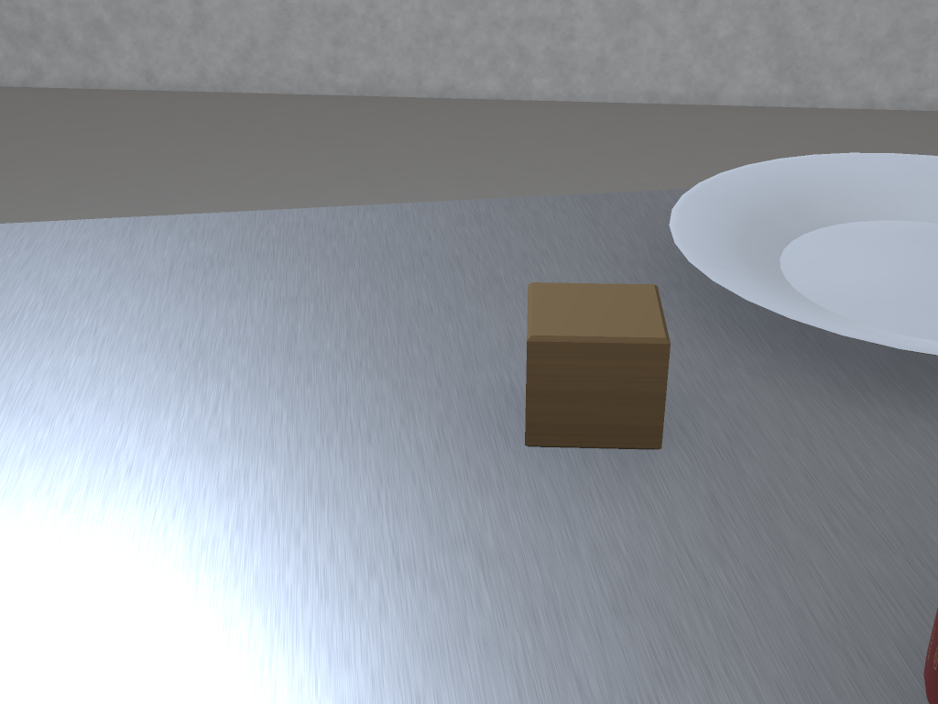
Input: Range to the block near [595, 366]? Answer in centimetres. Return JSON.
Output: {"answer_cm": 30.7}
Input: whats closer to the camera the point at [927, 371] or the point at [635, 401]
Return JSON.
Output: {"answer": "point at [635, 401]"}
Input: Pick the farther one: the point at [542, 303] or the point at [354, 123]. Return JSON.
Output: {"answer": "point at [354, 123]"}
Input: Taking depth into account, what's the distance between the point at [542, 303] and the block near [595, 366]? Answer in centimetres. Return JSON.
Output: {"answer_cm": 2.7}
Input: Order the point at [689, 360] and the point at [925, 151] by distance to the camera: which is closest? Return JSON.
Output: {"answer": "point at [689, 360]"}
